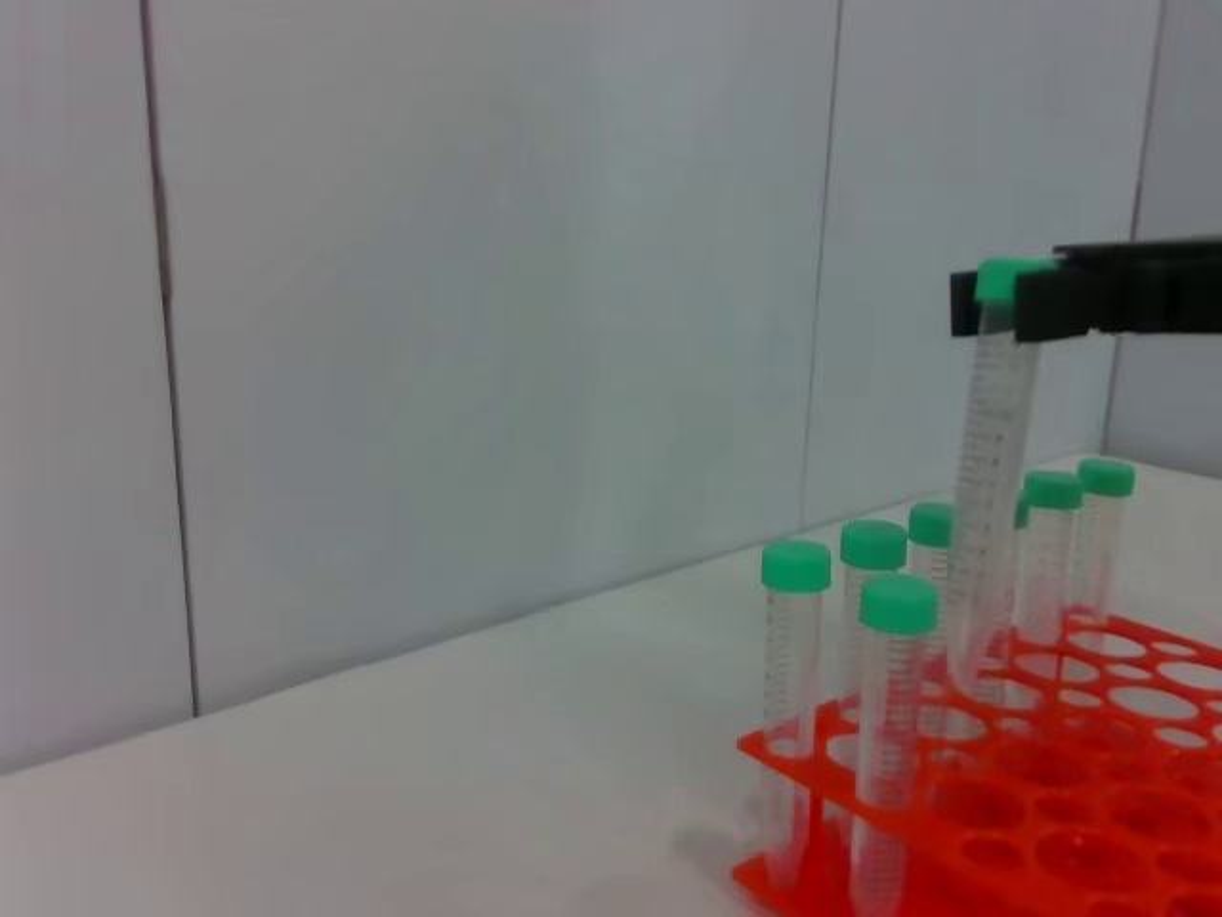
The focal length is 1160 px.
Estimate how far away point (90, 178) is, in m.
0.427
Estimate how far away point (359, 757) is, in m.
0.462
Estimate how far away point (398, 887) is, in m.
0.383
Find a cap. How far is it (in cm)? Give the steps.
Pixel: (898, 602)
Opposite edges: (862, 605), (936, 605)
Size in pixels = 936 - 862 = 74 px
Real size ~ 2.0 cm
Distance = focal length * real size / size in pixels = 1160 * 2.0 / 74 = 31.4 cm
